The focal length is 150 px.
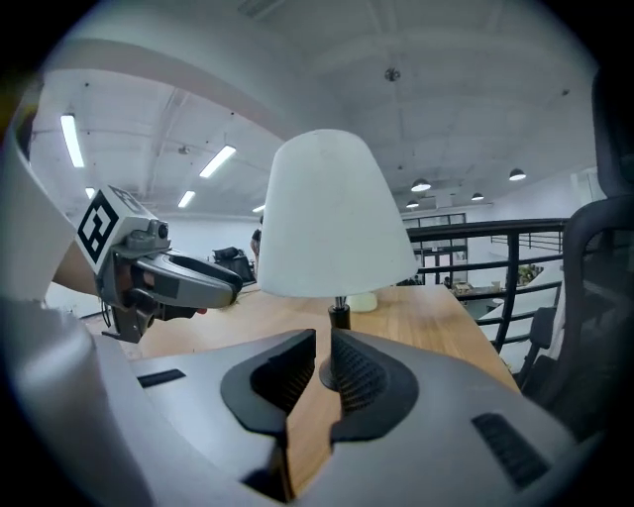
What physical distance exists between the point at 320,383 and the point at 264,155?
17.139 feet

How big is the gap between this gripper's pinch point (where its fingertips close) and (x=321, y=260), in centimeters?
5.2

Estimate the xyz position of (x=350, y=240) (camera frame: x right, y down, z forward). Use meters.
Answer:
(0.026, -0.012, 0.124)

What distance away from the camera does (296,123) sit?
1.364 m

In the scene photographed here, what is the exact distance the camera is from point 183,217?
17.548ft

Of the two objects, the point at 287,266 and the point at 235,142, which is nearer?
the point at 287,266

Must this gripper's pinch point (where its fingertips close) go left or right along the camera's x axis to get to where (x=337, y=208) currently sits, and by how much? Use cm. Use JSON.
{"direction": "right", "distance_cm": 2.4}

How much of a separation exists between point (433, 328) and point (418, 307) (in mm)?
143

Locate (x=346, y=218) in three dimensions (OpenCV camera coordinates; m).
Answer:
(0.024, -0.032, 0.130)

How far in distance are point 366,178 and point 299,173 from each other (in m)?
0.069

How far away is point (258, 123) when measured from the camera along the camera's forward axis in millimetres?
1187

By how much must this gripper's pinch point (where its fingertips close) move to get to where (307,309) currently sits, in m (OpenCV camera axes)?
(-0.041, 0.181, 0.502)

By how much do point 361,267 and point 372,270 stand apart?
0.011 meters

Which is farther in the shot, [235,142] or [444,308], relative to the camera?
[235,142]

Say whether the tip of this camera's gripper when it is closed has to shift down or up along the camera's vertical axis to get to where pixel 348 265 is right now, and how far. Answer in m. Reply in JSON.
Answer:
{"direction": "up", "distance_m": 0.043}

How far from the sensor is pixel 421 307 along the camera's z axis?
0.466m

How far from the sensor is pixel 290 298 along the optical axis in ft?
2.509

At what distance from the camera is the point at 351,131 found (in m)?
3.128

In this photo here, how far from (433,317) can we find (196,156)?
218.58 inches

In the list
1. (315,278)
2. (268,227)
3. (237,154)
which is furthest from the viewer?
(237,154)

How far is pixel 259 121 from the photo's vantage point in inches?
45.76

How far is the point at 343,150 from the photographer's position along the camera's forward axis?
0.468ft

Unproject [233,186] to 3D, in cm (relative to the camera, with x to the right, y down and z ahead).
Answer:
(-356.9, -281.0, 546.2)

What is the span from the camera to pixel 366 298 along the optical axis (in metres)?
0.501

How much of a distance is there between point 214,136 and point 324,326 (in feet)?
14.927

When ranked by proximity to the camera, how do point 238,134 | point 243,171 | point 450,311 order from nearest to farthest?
1. point 450,311
2. point 238,134
3. point 243,171

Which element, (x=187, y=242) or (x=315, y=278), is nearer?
(x=315, y=278)
